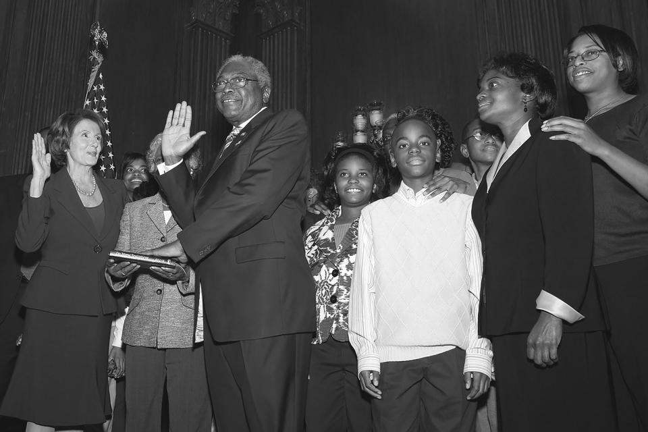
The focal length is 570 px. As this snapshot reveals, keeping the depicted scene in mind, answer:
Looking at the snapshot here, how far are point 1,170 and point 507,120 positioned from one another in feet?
12.8

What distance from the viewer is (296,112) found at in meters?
2.23

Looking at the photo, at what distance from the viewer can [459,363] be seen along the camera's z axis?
203 centimetres

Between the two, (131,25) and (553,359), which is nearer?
(553,359)

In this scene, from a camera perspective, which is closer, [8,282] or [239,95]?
[239,95]

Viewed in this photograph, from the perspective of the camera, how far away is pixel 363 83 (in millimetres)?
4965

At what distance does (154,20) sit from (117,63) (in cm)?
66

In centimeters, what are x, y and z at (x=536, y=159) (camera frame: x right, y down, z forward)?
(69, -18, 186)

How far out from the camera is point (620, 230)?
197 cm

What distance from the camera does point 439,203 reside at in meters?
2.28

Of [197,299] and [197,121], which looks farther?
[197,121]

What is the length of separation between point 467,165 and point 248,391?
2360 mm

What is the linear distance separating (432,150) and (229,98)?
0.88m

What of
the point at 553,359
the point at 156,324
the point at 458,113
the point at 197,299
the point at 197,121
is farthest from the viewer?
the point at 197,121

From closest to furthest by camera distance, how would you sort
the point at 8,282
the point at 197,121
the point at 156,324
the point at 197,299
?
the point at 197,299 → the point at 156,324 → the point at 8,282 → the point at 197,121

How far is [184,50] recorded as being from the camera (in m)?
5.36

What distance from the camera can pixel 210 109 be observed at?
17.8 feet

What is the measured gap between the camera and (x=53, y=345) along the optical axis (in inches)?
100

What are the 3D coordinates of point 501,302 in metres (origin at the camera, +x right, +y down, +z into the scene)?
(0.57, 0.28, 1.82)

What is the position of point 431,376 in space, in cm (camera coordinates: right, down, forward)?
(38, 57, 203)

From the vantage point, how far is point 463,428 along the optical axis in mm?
1976

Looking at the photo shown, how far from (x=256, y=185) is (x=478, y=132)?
153cm

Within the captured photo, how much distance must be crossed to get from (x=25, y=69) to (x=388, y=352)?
4.04 meters
